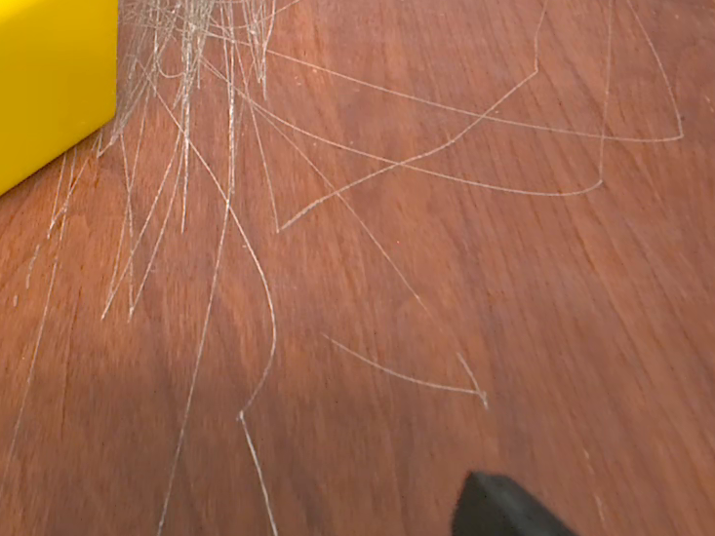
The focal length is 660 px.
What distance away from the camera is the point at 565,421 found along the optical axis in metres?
0.20

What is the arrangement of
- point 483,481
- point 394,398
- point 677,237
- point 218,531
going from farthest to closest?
point 677,237 → point 394,398 → point 218,531 → point 483,481

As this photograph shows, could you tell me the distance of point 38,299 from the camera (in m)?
0.17

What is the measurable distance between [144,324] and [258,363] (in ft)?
0.10

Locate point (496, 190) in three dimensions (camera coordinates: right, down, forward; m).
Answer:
(0.041, -0.025, 0.232)

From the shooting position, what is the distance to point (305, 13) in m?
0.25

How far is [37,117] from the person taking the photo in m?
0.16

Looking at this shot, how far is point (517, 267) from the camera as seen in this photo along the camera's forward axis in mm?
219

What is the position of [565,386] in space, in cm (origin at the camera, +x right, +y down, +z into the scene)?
(4.9, 2.6, 20.4)

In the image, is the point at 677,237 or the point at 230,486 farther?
the point at 677,237

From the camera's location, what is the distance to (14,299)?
0.16m

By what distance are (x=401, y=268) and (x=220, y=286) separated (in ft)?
0.18

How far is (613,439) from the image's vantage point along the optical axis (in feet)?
0.66

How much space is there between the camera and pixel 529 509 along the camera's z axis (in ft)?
0.33

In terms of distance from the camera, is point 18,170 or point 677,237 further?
point 677,237

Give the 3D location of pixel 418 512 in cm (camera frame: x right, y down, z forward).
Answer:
(1.1, 5.1, 17.5)

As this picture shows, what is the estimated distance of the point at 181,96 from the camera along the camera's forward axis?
8.39 inches

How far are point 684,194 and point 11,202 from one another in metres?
0.21

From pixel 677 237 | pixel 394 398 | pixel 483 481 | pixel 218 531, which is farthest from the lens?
pixel 677 237

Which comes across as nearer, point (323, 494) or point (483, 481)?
point (483, 481)

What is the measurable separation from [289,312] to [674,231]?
0.13 meters

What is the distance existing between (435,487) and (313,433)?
0.03 meters

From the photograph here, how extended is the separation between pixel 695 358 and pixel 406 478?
0.302 feet
